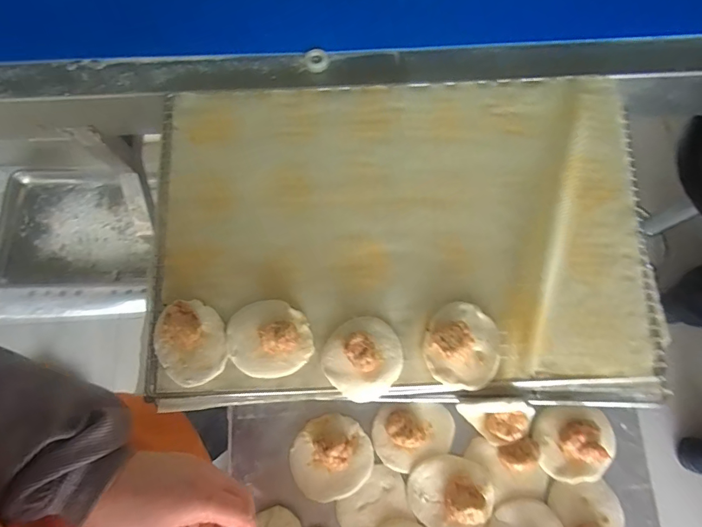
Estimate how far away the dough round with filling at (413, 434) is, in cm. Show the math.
Opposite edges: (371, 437), (454, 437)
True size ≈ 9.6 cm
Size in the image = 454 − 371 = 83 px
Focal length ≈ 430 px
Distance from the camera = focal length × true size / size in the image = 430 × 9.6 / 83 = 49.7 cm
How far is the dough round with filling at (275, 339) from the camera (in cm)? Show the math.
Opposite edges: (226, 339), (313, 339)
True size ≈ 9.8 cm
Size in the image = 313 − 226 = 87 px
Distance from the camera = focal length × true size / size in the image = 430 × 9.8 / 87 = 48.4 cm
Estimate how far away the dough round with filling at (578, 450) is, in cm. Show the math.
Opposite edges: (532, 437), (615, 437)
True size ≈ 9.5 cm
Size in the image = 615 − 532 = 83 px
Distance from the camera = focal length × true size / size in the image = 430 × 9.5 / 83 = 49.2 cm
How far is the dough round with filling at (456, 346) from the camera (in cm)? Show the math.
Opposite edges: (461, 301), (461, 389)
True size ≈ 9.8 cm
Size in the image = 389 − 301 = 88 px
Distance from the camera = focal length × true size / size in the image = 430 × 9.8 / 88 = 47.9 cm
